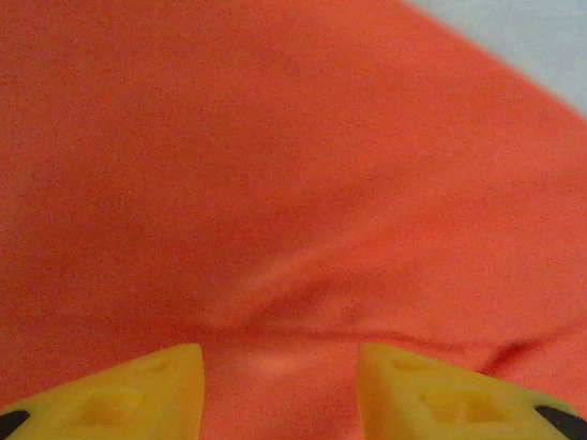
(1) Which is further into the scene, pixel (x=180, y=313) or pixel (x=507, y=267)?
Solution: pixel (x=507, y=267)
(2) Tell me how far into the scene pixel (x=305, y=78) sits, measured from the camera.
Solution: 10.0 centimetres
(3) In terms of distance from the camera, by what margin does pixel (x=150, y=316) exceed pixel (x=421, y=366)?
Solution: 2.5 centimetres
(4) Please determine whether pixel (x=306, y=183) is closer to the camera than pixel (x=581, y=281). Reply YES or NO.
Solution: YES
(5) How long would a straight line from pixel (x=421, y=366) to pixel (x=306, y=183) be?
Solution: 5.3 centimetres
